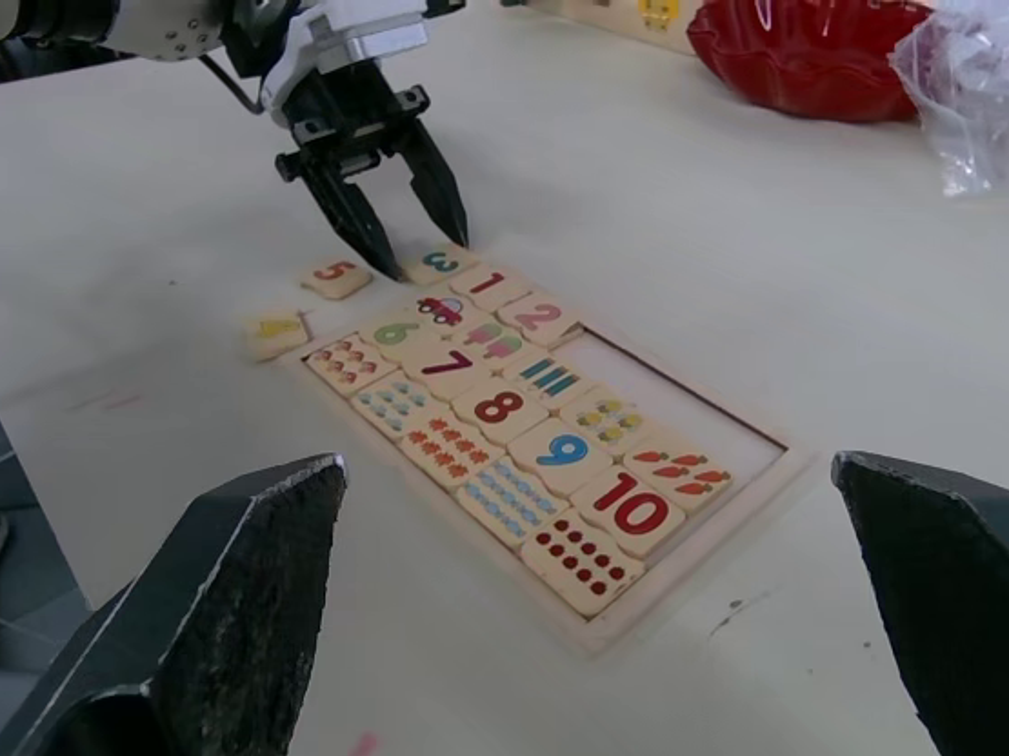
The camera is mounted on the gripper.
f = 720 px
the puzzle board located at (597, 471) camera range - 26.7 centimeters
the tile located at (577, 558) est. width - 3.5 centimeters
